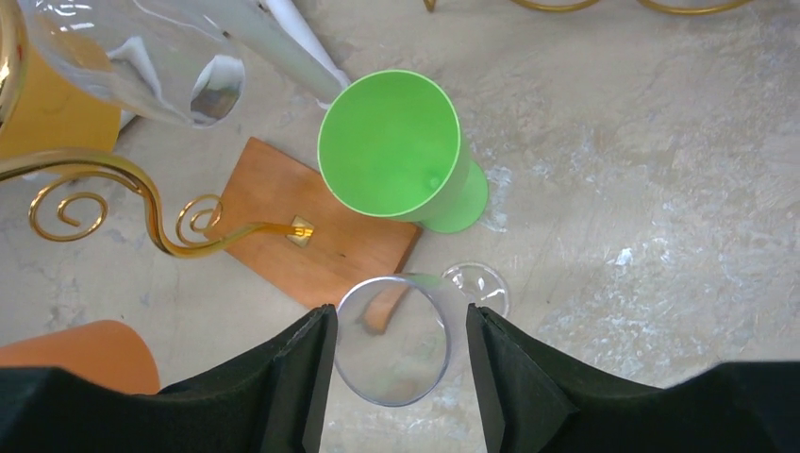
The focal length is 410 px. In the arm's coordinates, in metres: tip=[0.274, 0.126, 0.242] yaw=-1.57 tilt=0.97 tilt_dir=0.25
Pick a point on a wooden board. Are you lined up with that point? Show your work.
Wooden board: at (359, 247)
Spot straight below the gripper: (491, 289)
Error right in the picture ≈ -0.118 m
Error up in the picture ≈ 0.038 m
Picture right, in the arm's axes = (cos(yaw), sin(yaw)) = (cos(-1.57), sin(-1.57)) = (0.001, -1.000)
Picture up, in the arm's axes = (-sin(yaw), cos(yaw)) = (1.000, 0.001)
Move = error right × picture right + error up × picture up = -0.118 × (0.001, -1.000) + 0.038 × (1.000, 0.001) = (0.038, 0.118) m
Goal = tip + move = (0.274, 0.126) + (0.038, 0.118) = (0.312, 0.244) m
Distance to move = √(0.038² + 0.118²) = 0.124 m
Lined up (within 0.02 m)? 0.124 ≥ 0.02, so no
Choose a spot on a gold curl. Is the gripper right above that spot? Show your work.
Gold curl: at (128, 175)
Spot straight below the gripper: (491, 289)
Error right in the picture ≈ -0.163 m
Error up in the picture ≈ 0.064 m
Picture right, in the arm's axes = (cos(yaw), sin(yaw)) = (cos(-1.57), sin(-1.57)) = (0.001, -1.000)
Picture up, in the arm's axes = (-sin(yaw), cos(yaw)) = (1.000, 0.001)
Move = error right × picture right + error up × picture up = -0.163 × (0.001, -1.000) + 0.064 × (1.000, 0.001) = (0.064, 0.163) m
Goal = tip + move = (0.274, 0.126) + (0.064, 0.163) = (0.338, 0.289) m
Distance to move = √(0.064² + 0.163²) = 0.175 m
Lined up (within 0.02 m)? 0.175 ≥ 0.02, so no
